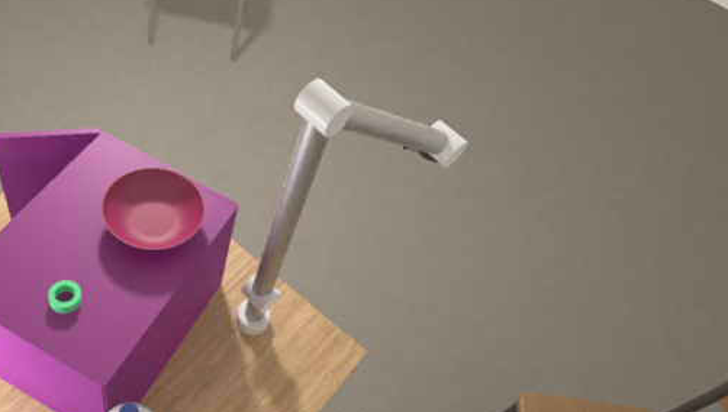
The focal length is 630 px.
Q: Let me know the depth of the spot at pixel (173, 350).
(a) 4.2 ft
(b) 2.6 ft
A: (a) 4.2 ft
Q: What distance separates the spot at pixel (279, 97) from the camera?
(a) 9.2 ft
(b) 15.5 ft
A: (a) 9.2 ft
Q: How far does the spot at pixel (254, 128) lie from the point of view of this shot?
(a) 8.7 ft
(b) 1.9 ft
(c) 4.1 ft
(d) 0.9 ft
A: (a) 8.7 ft
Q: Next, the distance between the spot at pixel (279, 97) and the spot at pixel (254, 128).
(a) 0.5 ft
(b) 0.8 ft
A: (b) 0.8 ft
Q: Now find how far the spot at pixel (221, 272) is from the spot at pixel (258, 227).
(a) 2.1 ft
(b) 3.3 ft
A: (b) 3.3 ft
